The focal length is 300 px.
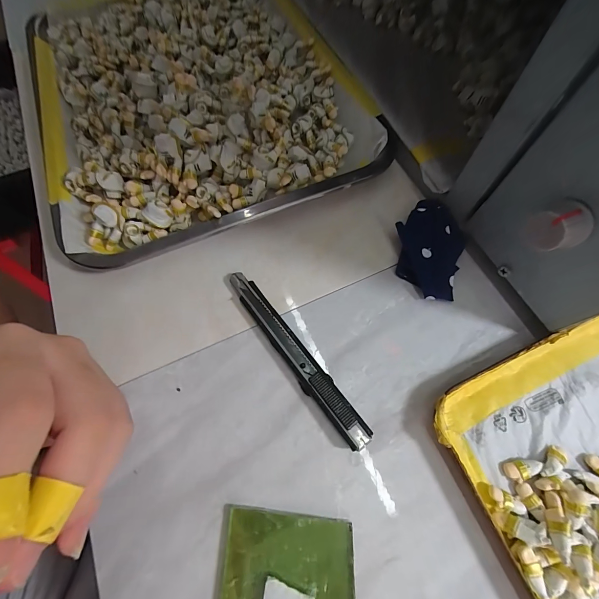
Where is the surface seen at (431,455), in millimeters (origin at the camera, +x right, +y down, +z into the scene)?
(76, 89, 173)

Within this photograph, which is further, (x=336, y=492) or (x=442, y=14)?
(x=442, y=14)

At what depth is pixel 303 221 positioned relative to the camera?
229 millimetres

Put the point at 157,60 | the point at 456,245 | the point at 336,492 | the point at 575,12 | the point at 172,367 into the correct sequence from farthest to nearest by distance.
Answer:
the point at 157,60 > the point at 456,245 > the point at 172,367 > the point at 336,492 > the point at 575,12

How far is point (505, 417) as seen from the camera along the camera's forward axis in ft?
0.58

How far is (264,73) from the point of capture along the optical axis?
277 millimetres

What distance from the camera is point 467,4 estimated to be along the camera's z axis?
285 millimetres

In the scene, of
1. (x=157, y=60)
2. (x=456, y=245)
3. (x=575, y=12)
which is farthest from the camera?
(x=157, y=60)

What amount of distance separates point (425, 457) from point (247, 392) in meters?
0.11

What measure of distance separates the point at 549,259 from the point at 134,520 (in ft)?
0.90

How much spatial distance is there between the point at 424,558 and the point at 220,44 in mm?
420

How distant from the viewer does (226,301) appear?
21.3cm

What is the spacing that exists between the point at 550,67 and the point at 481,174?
61 mm

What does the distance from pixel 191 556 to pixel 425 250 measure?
0.752 feet

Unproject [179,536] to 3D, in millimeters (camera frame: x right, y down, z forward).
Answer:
(-63, 126, 160)

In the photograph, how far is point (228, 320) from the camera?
0.21 m

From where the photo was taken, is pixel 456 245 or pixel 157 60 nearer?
pixel 456 245

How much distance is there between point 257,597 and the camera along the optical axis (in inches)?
5.74

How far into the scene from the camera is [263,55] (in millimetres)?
285

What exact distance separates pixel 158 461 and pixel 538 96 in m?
0.27

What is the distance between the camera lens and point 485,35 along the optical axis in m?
0.28

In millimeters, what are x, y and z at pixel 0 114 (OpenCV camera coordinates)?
(-630, -389, 638)

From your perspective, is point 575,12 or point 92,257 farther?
point 92,257
